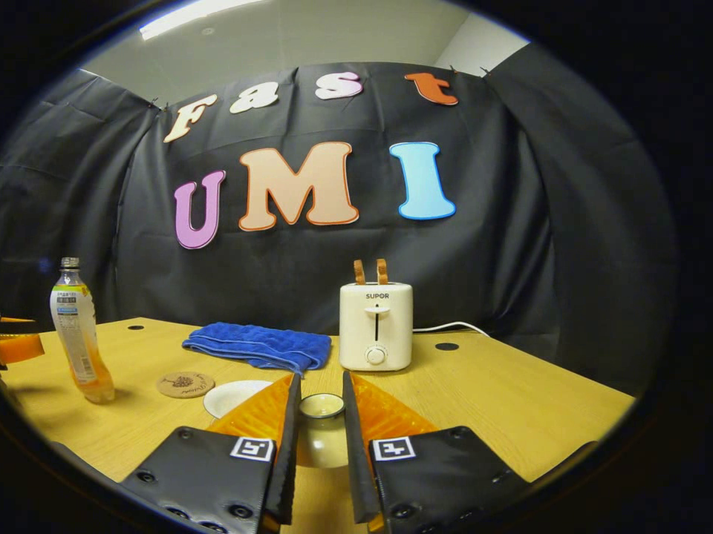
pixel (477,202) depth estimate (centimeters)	66
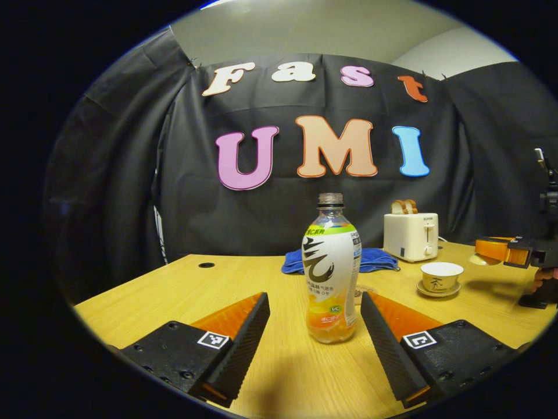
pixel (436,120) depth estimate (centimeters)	67
